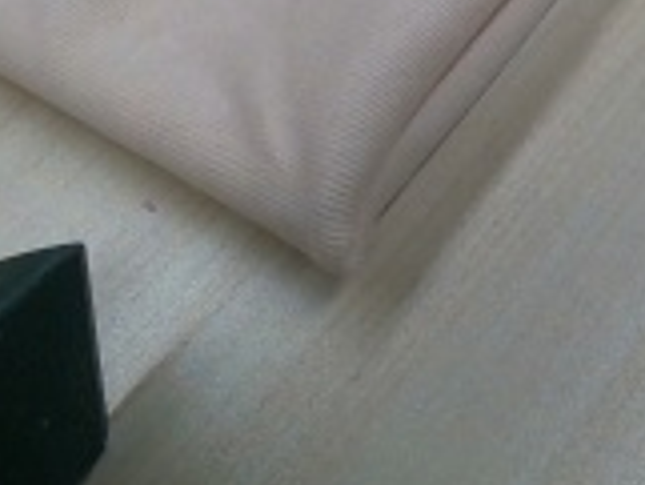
How far does pixel column 42, row 166 lie from the point of view of this shot?
=> 11.8 cm
Could you estimate how far pixel column 374, row 454 is from the camera?
=> 9.7 cm
What's the distance from my viewpoint to pixel column 582, row 210?
=> 10.6 cm
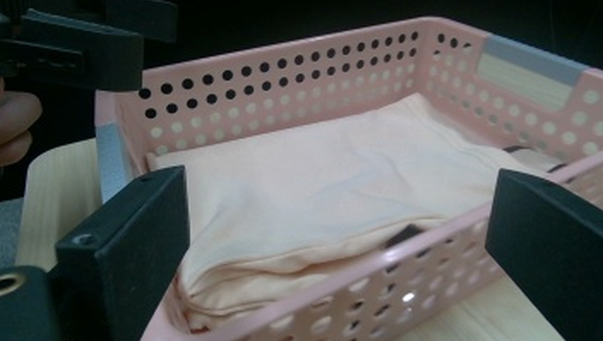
How far does pixel column 165, row 242 lie from the point of view of this shot?
=> 8.0 cm
Could you estimate how far pixel column 233, row 211 is from the camera?
=> 24.3 cm
What's the distance from my viewpoint to pixel column 463, row 108?
=> 33.4 cm
